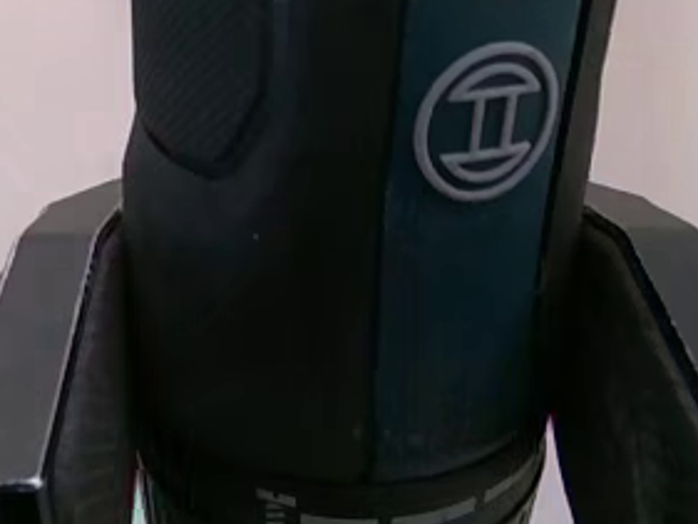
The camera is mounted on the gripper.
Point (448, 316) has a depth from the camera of 3 inches.
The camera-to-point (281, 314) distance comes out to 3 inches.
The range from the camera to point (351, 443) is 3 inches.
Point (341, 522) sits 3 inches from the camera.
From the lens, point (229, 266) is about 3 inches away.
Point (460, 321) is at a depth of 3 inches.
